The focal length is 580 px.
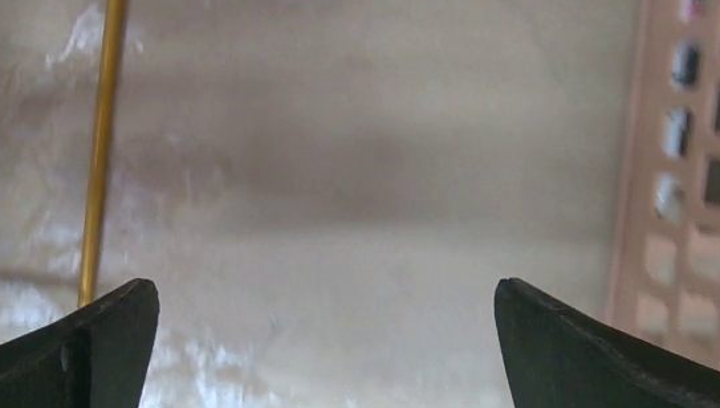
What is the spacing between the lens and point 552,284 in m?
0.22

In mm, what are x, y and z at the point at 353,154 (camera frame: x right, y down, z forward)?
(-3, -17, 203)

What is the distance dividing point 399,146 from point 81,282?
12.2cm

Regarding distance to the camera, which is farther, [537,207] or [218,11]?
[537,207]

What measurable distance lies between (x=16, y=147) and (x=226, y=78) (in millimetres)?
75

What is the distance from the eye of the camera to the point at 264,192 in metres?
0.20

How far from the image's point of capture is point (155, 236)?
0.20 meters

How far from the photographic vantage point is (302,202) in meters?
0.20

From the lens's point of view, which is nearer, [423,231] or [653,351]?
[653,351]

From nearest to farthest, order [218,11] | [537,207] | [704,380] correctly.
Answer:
[704,380] → [218,11] → [537,207]

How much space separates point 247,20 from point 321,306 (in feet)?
0.34

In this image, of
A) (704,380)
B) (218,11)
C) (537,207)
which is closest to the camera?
(704,380)

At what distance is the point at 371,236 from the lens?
208mm

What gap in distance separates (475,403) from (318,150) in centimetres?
11.4

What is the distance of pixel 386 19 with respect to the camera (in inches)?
7.79

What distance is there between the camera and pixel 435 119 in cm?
20.4

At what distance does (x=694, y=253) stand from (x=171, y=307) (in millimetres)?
195

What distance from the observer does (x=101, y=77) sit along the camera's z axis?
190mm

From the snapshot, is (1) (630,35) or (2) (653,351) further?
(1) (630,35)

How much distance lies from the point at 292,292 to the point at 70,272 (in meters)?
0.08

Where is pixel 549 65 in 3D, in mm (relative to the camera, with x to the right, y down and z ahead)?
(66, -48, 206)

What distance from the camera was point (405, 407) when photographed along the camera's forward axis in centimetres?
21.8

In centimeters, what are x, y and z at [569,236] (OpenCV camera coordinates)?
(7.7, 1.2, 21.6)
